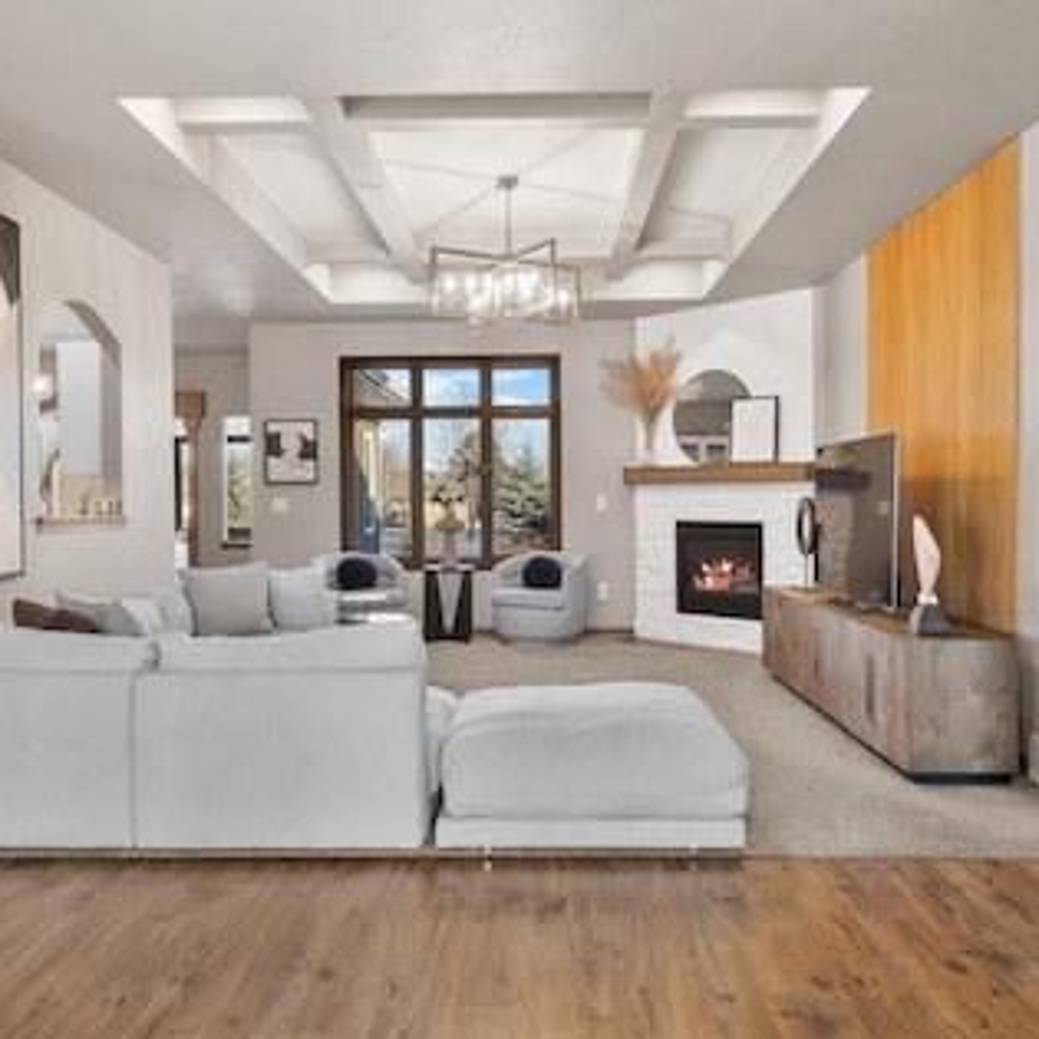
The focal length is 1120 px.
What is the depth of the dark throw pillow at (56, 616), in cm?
434.8
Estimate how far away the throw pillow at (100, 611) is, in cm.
470.3
